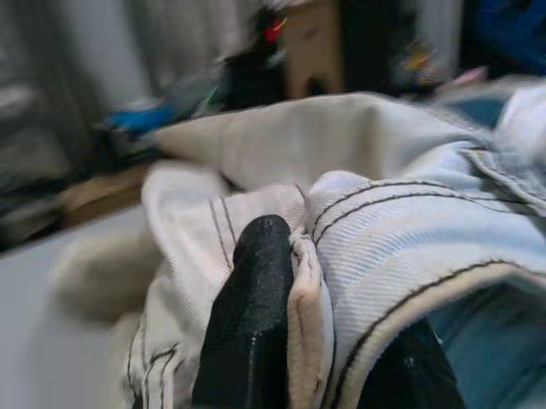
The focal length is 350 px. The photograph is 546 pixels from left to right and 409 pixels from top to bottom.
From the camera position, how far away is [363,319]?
56 millimetres

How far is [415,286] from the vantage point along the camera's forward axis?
5.4 centimetres

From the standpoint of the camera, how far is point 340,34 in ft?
2.794

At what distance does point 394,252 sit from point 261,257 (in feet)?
0.080

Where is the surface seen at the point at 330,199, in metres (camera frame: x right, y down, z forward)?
(0.012, -0.001, 0.078)

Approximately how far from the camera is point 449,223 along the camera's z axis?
68mm

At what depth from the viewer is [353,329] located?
5.6 cm

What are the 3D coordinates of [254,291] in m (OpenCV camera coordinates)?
(-0.004, 0.015, 0.060)

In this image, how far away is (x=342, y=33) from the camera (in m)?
0.855

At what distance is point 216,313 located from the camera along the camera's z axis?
0.206 ft

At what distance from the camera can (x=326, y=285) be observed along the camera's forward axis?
61 millimetres

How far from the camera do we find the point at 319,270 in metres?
0.062

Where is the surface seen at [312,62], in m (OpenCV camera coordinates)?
(0.091, -0.369, 0.891)
